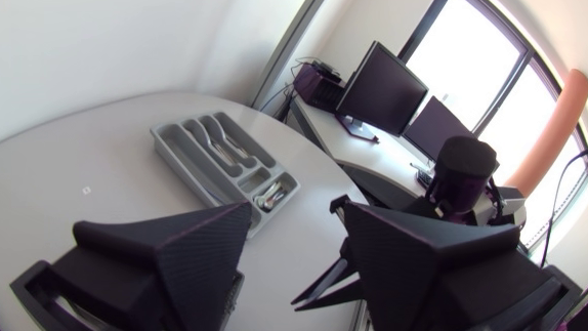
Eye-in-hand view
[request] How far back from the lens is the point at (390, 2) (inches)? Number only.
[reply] 64.1
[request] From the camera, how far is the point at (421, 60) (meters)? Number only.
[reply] 1.924
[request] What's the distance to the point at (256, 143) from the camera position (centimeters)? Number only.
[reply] 70.0
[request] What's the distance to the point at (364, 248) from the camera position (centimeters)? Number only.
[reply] 8.3
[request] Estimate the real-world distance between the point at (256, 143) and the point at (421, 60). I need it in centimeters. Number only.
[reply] 210.5
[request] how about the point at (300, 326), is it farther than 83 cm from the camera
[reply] Nope
